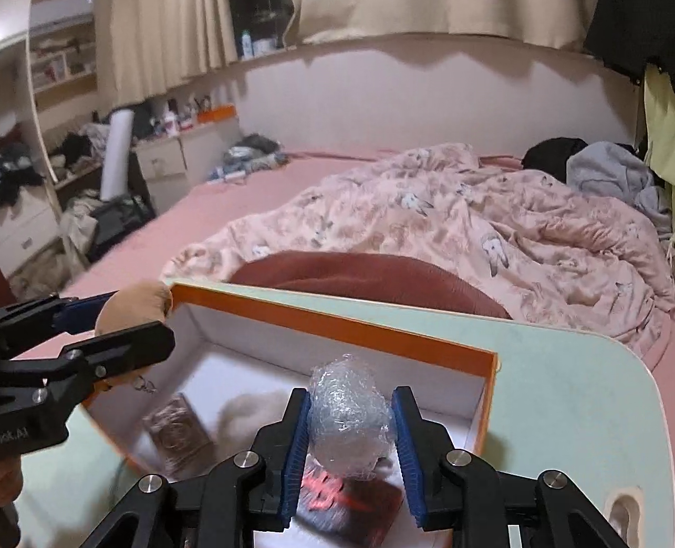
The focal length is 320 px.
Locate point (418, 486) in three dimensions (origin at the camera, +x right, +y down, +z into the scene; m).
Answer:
(0.020, 0.052, 0.066)

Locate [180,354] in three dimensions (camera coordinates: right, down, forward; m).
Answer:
(-0.138, 0.067, 0.254)

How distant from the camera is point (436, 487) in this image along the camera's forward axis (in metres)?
0.064

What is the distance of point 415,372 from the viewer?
7.47 inches

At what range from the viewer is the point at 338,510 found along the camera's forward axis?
0.448 feet

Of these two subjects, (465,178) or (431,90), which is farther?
(431,90)

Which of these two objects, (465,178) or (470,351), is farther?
(465,178)

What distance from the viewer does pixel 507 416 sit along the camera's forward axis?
0.186 meters

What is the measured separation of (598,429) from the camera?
15.5cm

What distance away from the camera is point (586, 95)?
81.9cm

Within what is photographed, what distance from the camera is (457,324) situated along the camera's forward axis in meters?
0.266

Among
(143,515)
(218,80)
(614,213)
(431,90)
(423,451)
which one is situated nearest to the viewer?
(143,515)

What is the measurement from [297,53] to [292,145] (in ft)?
1.587

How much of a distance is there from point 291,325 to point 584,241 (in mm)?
787

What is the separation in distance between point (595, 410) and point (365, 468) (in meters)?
0.193

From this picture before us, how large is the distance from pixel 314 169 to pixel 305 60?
1.814 ft

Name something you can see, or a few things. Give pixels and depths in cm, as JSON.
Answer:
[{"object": "plastic ball", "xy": [348, 420], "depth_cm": 10.3}]

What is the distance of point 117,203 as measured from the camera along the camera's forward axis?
151.0 centimetres
